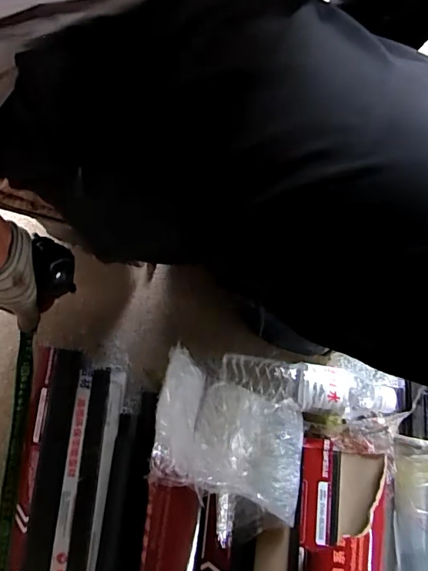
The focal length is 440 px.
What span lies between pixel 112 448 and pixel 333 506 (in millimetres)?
284

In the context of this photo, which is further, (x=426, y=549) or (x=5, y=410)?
(x=5, y=410)

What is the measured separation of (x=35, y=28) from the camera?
24.5 cm

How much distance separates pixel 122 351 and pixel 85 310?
0.08 meters

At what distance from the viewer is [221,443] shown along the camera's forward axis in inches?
19.87

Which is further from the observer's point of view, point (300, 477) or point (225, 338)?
point (225, 338)

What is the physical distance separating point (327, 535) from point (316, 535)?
0.042 ft

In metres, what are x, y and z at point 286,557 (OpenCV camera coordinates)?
(0.088, 0.328, 0.529)

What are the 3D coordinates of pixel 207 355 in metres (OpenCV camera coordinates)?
(-0.009, 0.098, 0.612)

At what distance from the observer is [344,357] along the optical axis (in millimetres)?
615

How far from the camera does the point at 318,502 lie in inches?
20.63

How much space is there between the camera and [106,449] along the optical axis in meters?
0.57

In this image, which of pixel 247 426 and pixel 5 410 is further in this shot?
pixel 5 410

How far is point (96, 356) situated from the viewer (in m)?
0.61

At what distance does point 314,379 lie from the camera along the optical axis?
0.55 meters

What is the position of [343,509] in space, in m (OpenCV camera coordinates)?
(0.156, 0.268, 0.527)

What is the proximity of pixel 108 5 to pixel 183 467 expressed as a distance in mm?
394

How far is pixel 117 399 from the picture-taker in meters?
0.59

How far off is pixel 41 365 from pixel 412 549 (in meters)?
0.51

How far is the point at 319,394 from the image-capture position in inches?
21.46

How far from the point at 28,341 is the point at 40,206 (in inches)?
8.50
